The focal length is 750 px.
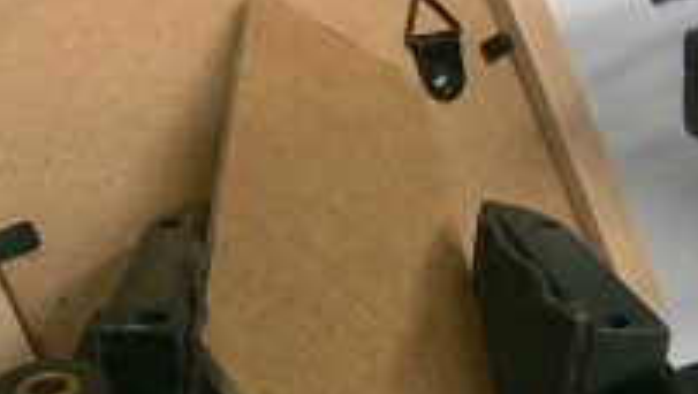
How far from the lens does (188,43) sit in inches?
4.11

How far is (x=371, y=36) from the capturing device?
0.409ft

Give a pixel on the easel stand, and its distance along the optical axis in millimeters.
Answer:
[333,295], 84 millimeters

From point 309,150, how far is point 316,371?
0.029 m

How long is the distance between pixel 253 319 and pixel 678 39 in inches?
8.10

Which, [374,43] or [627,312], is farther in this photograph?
[374,43]

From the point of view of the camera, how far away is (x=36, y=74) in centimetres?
9.4

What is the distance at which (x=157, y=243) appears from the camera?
0.085 metres

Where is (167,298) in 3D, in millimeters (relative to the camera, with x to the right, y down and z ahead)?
(-18, 10, 71)

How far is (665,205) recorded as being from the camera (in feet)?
0.667

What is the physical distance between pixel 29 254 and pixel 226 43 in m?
0.040

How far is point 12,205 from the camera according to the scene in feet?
0.297

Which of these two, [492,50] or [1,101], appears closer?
[1,101]

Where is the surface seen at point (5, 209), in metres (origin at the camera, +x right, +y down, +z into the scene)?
(-0.043, 0.001, 0.090)

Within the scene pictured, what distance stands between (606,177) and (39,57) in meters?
0.104

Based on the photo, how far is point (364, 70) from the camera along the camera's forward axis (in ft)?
0.369

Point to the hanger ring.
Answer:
[437, 46]

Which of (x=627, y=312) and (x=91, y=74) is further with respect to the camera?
(x=91, y=74)

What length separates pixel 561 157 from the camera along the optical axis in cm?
14.4
